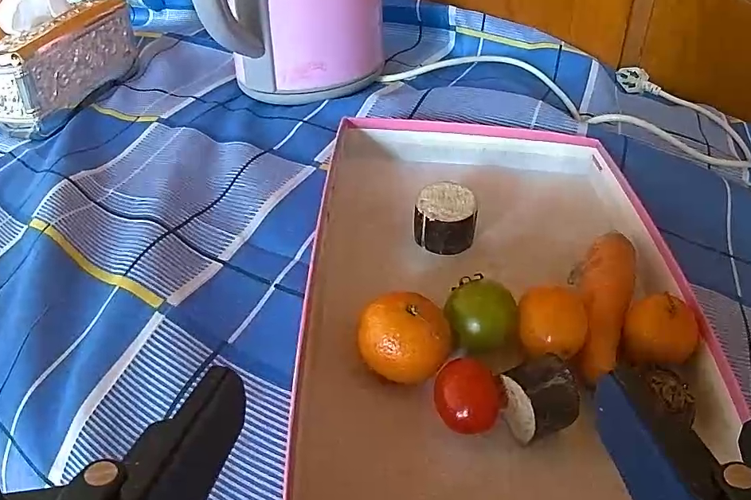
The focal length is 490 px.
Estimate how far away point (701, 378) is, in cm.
20.0
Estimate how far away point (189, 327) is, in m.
0.21
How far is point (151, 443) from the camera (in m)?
0.07
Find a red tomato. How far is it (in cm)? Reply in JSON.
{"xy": [469, 400], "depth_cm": 17.9}
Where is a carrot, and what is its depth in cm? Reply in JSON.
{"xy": [602, 278], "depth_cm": 23.5}
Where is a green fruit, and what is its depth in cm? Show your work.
Pixel: (483, 306)
Endpoints: (467, 277), (497, 347)
Span in pixels = √((497 − 467)² + (347 − 277)²) = 76 px
Actual span ≈ 3.4 cm
Depth = focal length × actual span ÷ span in pixels = 490 × 3.4 ÷ 76 = 21.9 cm
